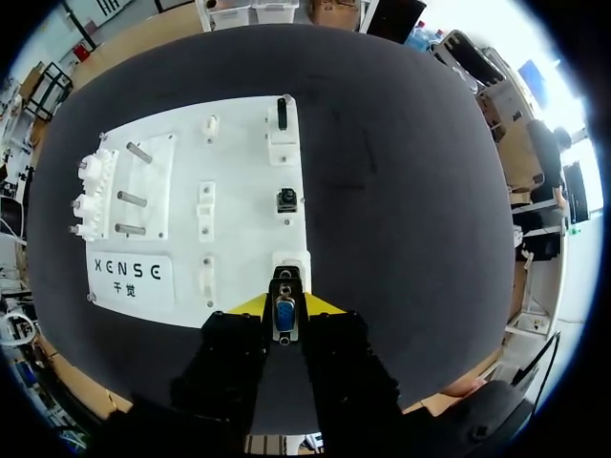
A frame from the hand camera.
closer to viewer the spot at pixel x=398, y=233 vs the small blue-faced multi-pin plug at x=284, y=321 = The small blue-faced multi-pin plug at x=284, y=321
the spot at pixel x=270, y=59 z-depth = 0.219 meters
the spot at pixel x=430, y=236 camera distance = 0.209 meters
the spot at pixel x=367, y=170 distance to camera = 0.210 meters
the spot at pixel x=160, y=248 depth (from camera) = 0.174 meters
camera range to the spot at pixel x=171, y=138 = 0.183 meters
